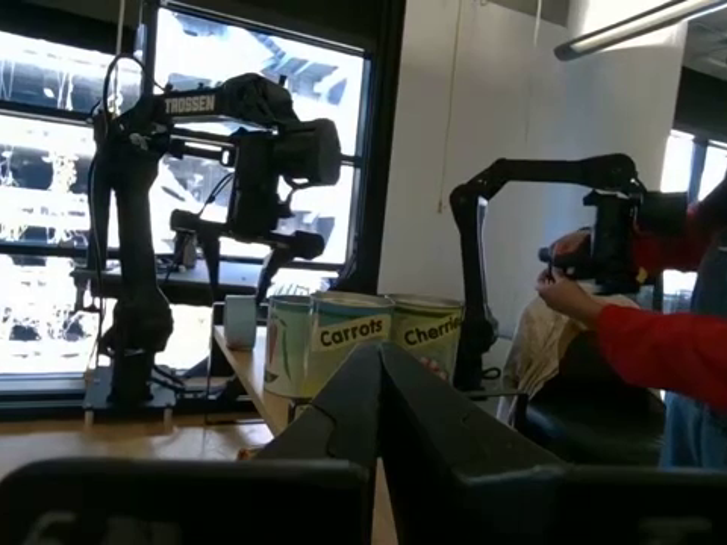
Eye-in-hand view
Query: Give me the depth of the point at column 453, row 141. Use a full sentence.
Result: In camera coordinates, the point at column 453, row 141 has a depth of 2.70 m.
Query: Give me the depth of the point at column 444, row 43. Use a full sentence.
Result: In camera coordinates, the point at column 444, row 43 has a depth of 2.65 m.
Query: Give me the depth of the point at column 411, row 174. Use a full sentence.
Result: In camera coordinates, the point at column 411, row 174 has a depth of 2.66 m.
Query: Give me the depth of the point at column 429, row 401. Use a full sentence.
Result: In camera coordinates, the point at column 429, row 401 has a depth of 0.08 m.
